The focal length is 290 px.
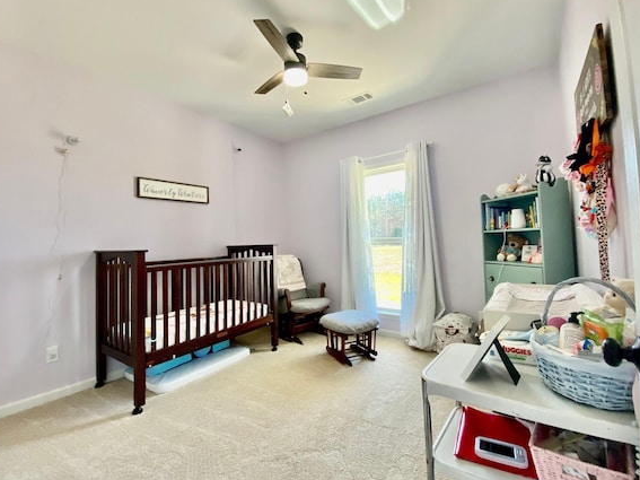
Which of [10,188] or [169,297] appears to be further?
[169,297]

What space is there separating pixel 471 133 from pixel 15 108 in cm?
383

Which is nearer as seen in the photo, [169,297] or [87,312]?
[87,312]

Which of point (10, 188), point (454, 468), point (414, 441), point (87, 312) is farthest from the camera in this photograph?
point (87, 312)

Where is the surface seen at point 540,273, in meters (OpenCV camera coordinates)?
(1.67, 0.25, 2.19)

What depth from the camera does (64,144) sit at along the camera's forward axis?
238 centimetres

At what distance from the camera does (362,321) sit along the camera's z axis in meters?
2.79

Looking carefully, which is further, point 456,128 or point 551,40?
point 456,128

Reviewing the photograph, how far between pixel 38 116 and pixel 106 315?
5.32ft

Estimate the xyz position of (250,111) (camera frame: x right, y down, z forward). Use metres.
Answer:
(-0.79, -1.48, 3.31)

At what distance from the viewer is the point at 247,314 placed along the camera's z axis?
116 inches

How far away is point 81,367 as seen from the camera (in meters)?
2.46

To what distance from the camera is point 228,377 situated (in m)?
2.52

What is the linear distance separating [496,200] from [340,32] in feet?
6.13

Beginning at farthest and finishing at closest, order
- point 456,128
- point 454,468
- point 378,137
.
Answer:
point 378,137 → point 456,128 → point 454,468

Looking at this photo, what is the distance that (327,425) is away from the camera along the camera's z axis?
6.04 ft

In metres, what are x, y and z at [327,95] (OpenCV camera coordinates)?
(0.09, -1.49, 2.97)

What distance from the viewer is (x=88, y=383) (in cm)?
248

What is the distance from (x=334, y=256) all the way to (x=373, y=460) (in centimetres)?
261

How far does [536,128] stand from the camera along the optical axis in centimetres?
257

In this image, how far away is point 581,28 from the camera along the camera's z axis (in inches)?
57.5

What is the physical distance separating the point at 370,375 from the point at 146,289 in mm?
1869

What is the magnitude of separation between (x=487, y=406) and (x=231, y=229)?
332 centimetres
